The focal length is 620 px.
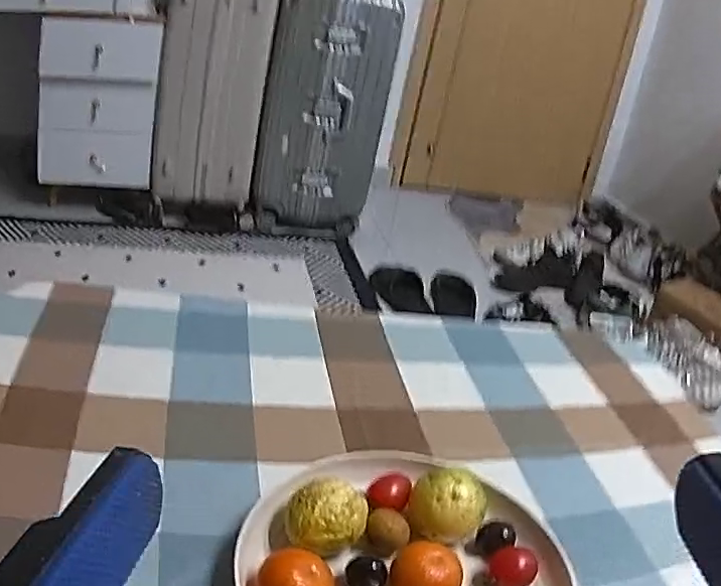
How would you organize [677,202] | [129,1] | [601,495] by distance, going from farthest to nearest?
[677,202]
[129,1]
[601,495]

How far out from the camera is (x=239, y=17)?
167.6 cm

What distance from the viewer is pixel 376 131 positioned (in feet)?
6.41

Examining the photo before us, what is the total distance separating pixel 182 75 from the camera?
1.74 m

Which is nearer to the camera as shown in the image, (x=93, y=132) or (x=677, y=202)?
(x=93, y=132)

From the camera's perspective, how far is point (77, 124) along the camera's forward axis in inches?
69.41

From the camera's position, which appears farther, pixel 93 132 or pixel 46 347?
pixel 93 132

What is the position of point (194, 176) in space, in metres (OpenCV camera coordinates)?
(-0.536, -0.369, 1.909)

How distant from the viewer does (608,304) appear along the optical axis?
6.040 ft

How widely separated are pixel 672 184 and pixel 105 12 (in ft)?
8.09

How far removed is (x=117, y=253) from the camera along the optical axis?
1.75m

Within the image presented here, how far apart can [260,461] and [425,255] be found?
1.73m

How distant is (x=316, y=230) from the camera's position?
2.09 m

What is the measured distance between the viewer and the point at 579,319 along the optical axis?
176.9 centimetres

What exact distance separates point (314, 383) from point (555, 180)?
274.4 cm

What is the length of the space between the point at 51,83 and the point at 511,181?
2.16 metres

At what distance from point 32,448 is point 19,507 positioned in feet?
0.20

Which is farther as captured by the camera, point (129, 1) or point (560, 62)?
point (560, 62)

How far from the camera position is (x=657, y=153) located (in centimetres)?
270.3

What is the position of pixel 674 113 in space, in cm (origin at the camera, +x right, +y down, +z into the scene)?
(149.4, -86.4, 259.3)

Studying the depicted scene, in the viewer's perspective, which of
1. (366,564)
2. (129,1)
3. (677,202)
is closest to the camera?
(366,564)

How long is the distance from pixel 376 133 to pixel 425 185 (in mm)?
951

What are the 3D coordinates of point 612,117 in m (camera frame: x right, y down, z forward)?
(1.310, -0.922, 2.941)
